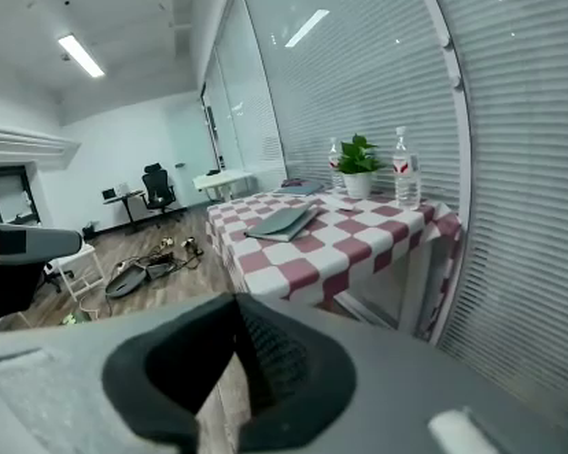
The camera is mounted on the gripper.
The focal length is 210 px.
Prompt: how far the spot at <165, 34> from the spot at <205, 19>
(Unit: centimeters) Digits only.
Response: 141.9

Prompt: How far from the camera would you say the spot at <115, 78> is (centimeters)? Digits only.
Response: 258.5

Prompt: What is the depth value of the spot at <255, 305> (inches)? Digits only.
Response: 4.0

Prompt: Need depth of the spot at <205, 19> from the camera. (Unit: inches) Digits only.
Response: 66.0

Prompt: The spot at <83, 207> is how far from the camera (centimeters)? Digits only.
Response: 299.0

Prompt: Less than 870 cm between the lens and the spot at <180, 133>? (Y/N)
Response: Y

